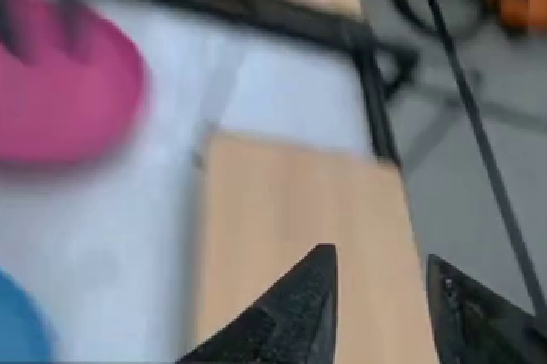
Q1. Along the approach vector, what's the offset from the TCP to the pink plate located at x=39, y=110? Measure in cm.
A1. 31.0

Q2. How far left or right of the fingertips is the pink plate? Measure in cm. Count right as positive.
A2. -25.0

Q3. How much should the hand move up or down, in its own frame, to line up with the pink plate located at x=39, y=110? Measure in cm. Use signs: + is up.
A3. -3.8

